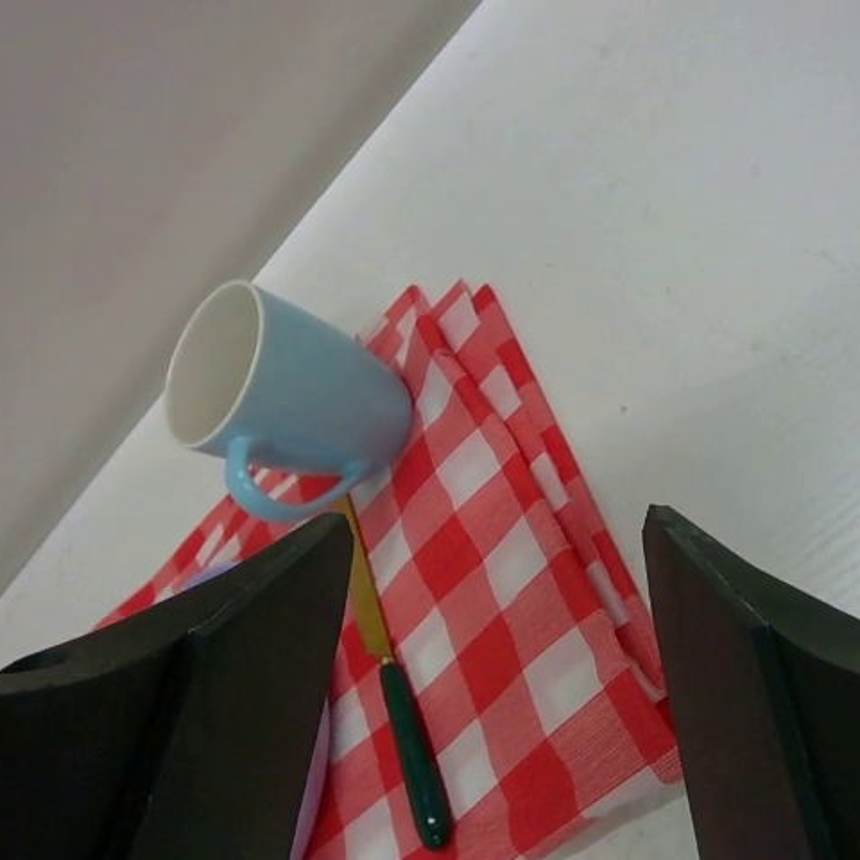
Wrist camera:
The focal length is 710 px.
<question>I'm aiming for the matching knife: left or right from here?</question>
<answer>Left</answer>
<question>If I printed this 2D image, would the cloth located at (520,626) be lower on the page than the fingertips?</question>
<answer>Yes</answer>
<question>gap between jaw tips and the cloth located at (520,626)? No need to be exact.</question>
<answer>About 15 cm</answer>
